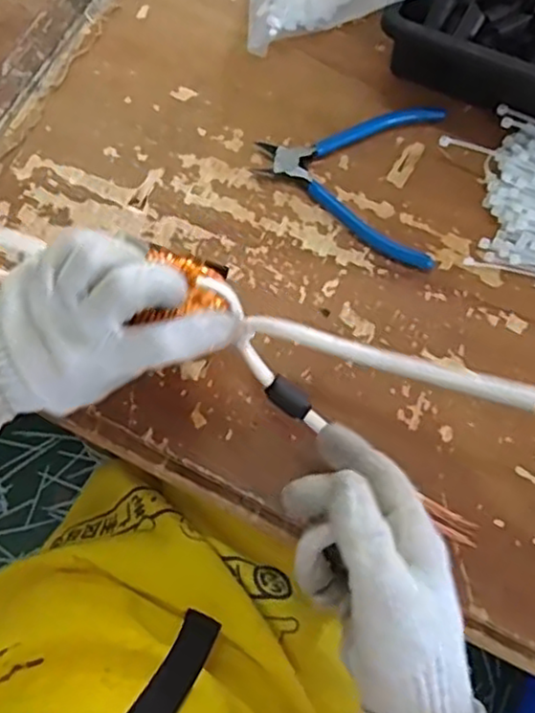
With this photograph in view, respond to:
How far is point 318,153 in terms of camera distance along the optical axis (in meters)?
0.504

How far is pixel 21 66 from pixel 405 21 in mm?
298

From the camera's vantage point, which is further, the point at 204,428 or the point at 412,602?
the point at 204,428

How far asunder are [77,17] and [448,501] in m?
0.470

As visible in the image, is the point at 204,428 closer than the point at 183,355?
No

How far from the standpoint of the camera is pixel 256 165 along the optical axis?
505mm

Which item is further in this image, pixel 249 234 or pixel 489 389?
pixel 249 234

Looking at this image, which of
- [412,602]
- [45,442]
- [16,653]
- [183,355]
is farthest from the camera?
[45,442]

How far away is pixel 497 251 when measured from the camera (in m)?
0.483

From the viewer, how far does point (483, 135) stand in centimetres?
50.7

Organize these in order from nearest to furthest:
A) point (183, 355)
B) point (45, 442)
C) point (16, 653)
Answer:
point (183, 355)
point (16, 653)
point (45, 442)

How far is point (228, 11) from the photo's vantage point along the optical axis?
54.8 centimetres

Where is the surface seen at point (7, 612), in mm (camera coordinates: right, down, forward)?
(-186, 182, 489)

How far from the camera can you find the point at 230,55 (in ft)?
1.751

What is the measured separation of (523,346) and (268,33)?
1.006 feet

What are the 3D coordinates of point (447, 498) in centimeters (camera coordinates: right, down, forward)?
(11.2, 8.7, 43.8)

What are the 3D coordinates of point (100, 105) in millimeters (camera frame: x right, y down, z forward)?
(-131, -197, 520)

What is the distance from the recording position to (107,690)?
0.453 metres

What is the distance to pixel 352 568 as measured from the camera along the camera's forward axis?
0.351 metres

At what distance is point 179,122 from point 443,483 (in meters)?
0.324

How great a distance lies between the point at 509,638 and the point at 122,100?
0.459m

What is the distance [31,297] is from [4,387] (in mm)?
53

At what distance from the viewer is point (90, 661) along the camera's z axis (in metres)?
0.463
